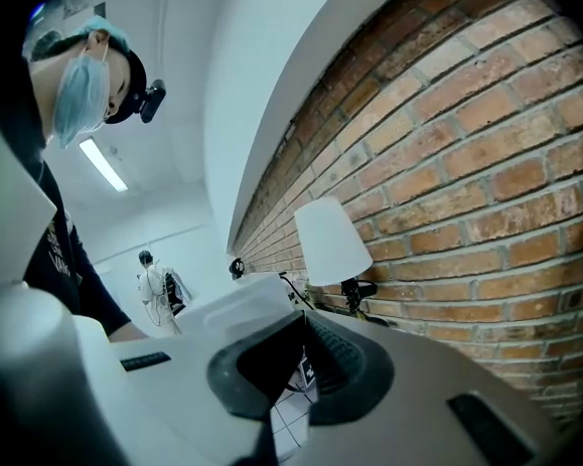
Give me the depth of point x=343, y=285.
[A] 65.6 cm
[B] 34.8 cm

[B]

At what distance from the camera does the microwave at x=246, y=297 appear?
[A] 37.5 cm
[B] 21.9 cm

[A]

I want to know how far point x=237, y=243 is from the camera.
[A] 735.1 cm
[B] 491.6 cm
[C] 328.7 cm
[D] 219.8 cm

[D]

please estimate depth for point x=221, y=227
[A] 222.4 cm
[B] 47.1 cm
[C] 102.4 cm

[A]

